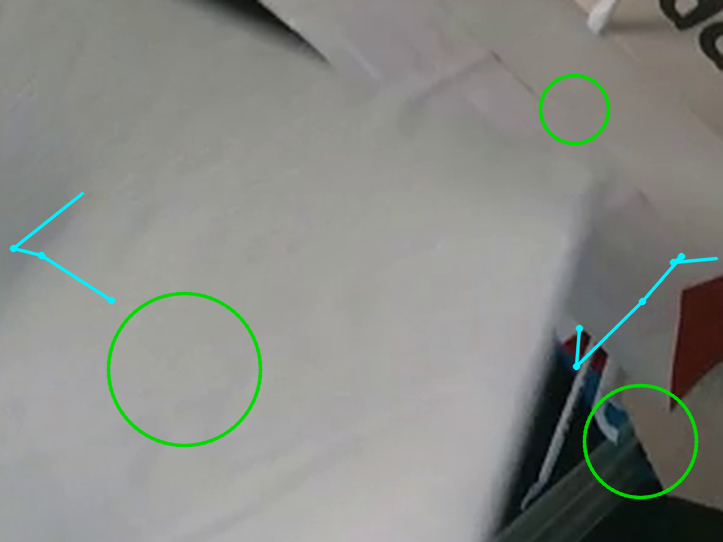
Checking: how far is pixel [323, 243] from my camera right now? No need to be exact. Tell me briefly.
Somewhere near 5 inches.
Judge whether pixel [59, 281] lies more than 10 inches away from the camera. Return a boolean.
false
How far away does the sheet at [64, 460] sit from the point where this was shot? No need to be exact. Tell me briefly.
The depth is 5 inches.
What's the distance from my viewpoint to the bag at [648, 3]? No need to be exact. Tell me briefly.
Around 8 inches.
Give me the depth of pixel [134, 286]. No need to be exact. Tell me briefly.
5 inches.
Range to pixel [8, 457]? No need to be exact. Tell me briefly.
Maybe 5 inches.
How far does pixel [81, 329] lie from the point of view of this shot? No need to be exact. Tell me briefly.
Approximately 5 inches.
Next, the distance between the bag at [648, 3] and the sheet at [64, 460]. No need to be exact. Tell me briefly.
About 6 inches.
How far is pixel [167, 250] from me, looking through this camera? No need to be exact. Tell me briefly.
Roughly 5 inches from the viewpoint.
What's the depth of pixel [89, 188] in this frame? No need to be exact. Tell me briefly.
5 inches, roughly.
